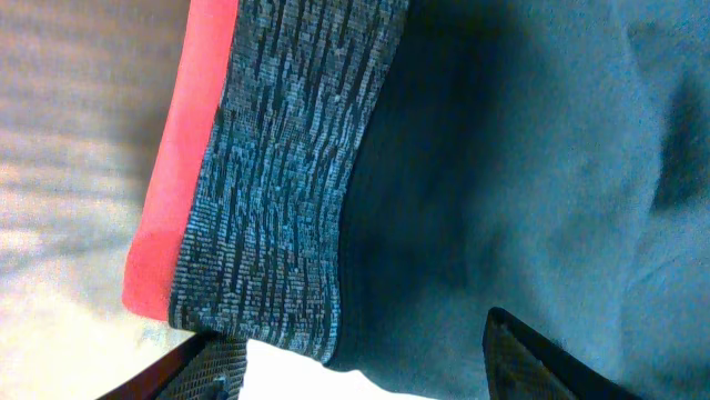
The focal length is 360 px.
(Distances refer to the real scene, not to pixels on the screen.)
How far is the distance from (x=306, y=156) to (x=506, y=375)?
2.82 inches

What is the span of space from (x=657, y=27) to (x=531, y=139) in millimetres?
51

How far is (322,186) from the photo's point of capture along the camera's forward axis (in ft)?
0.318

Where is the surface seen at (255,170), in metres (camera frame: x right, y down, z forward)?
(-0.025, -0.007, 0.087)

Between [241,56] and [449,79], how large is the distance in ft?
0.180

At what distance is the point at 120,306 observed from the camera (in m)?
0.098

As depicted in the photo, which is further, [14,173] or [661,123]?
[661,123]

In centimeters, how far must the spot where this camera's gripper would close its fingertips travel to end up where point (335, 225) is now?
2.8

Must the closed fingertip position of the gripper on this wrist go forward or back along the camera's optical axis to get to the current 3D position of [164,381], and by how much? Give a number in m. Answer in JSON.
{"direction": "back", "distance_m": 0.025}

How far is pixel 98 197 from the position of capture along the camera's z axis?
0.295 ft

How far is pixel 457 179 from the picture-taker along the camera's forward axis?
10.6 cm

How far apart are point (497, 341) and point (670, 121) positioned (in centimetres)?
9.4

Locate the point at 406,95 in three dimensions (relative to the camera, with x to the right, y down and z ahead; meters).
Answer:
(0.013, -0.029, 0.099)

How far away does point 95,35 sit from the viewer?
0.266 feet

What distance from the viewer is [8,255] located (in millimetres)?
89

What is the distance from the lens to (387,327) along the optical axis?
0.109m

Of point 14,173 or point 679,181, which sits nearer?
point 14,173

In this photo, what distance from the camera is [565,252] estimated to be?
11.8 centimetres

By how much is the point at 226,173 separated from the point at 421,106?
5.5 centimetres

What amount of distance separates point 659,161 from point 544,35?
6.2cm

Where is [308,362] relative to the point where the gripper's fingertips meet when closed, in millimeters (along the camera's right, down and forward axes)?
(-15, 18, 18)

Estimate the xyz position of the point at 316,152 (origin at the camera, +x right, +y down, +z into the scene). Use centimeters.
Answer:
(-1.1, -1.2, 9.4)

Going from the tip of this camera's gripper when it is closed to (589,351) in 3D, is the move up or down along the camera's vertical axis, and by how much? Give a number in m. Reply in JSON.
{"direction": "down", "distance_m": 0.022}

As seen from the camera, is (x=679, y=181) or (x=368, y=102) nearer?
(x=368, y=102)

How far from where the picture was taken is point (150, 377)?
69mm
